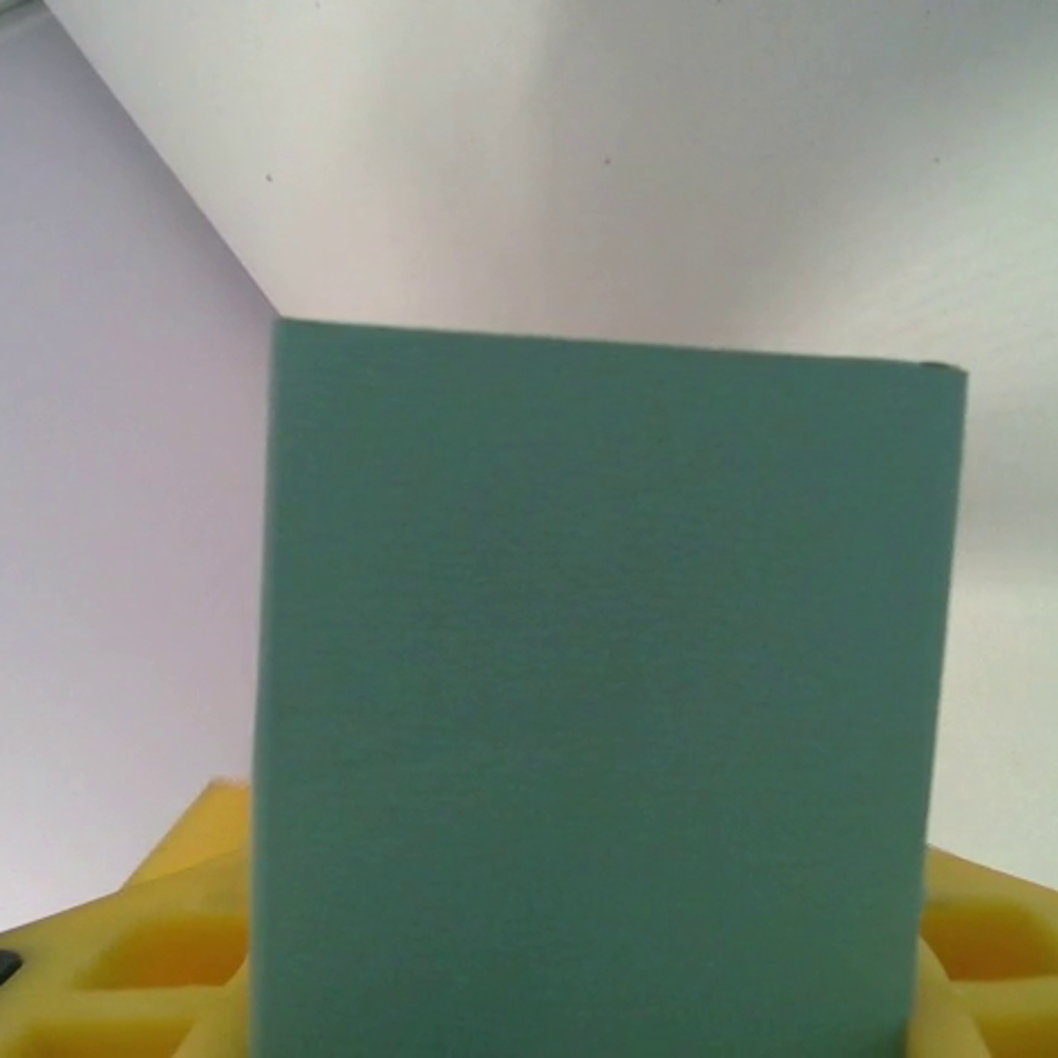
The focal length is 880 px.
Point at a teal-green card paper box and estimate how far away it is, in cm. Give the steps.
Pixel: (598, 694)
Opposite edges: (260, 689), (935, 721)
Size in the image = sqrt((935 - 260)**2 + (721 - 689)**2) = 676 px
True size ~ 4.3 cm
Depth = focal length * true size / size in the image = 880 * 4.3 / 676 = 5.6 cm
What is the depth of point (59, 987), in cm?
5.9
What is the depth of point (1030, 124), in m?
0.14
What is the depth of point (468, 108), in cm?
27.3
